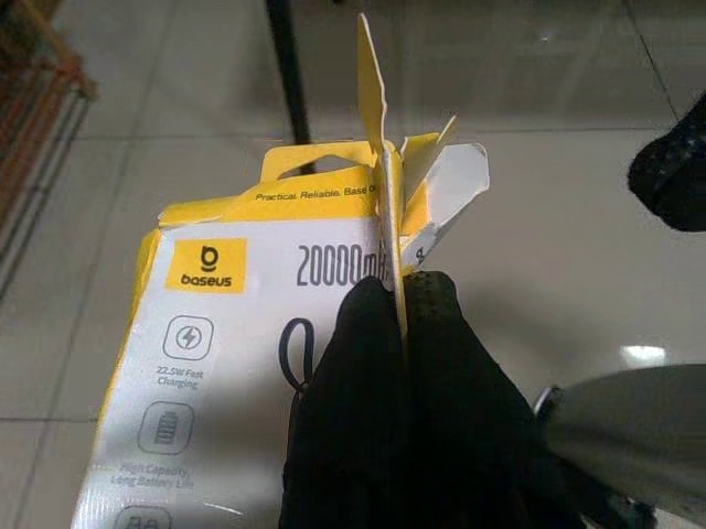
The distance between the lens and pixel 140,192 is 818 mm.
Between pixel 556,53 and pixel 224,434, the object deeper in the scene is pixel 556,53.
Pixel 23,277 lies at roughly 747 mm from the camera.
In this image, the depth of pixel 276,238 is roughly 135 mm.
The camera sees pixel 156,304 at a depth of 128 mm.
